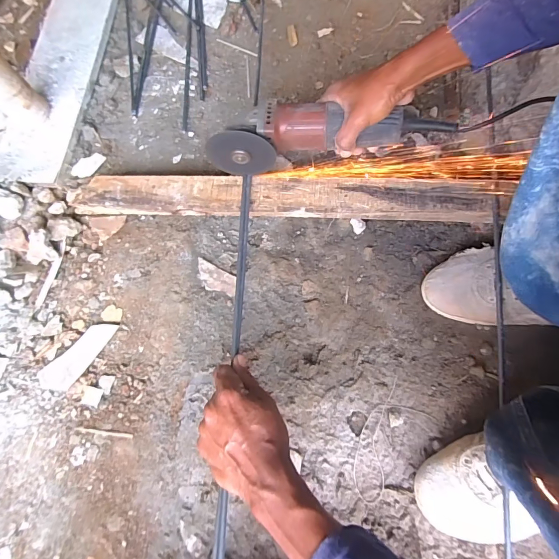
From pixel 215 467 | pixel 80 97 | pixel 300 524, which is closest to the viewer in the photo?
pixel 300 524

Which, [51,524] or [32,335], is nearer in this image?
[51,524]

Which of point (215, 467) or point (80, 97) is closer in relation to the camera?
point (215, 467)

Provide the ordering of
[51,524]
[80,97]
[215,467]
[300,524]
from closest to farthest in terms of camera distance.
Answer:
[300,524] < [215,467] < [51,524] < [80,97]

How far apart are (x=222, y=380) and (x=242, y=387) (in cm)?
2.3

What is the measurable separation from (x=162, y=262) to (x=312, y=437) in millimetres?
348

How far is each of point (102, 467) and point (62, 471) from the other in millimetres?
56

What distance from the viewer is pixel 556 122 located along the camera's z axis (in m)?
0.258

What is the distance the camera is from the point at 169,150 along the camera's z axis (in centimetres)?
66.5

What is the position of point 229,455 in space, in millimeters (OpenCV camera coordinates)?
(-50, 177, 371)

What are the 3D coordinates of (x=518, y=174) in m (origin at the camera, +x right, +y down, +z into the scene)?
(0.326, -0.145, 0.490)

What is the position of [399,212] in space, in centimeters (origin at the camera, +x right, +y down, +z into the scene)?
(17.6, -9.9, 52.3)

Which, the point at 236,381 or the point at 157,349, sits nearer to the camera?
the point at 236,381

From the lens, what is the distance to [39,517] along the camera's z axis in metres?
0.475

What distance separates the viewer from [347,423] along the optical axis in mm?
526

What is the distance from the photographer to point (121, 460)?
0.491m

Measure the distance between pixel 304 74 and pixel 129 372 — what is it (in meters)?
0.635

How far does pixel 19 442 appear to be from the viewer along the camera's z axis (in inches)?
19.85

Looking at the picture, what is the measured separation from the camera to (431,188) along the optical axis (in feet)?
1.703

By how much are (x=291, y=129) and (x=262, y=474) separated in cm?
41.5

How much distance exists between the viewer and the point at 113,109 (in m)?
0.698

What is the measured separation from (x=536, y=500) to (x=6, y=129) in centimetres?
92.3

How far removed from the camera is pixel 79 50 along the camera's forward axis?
717 millimetres
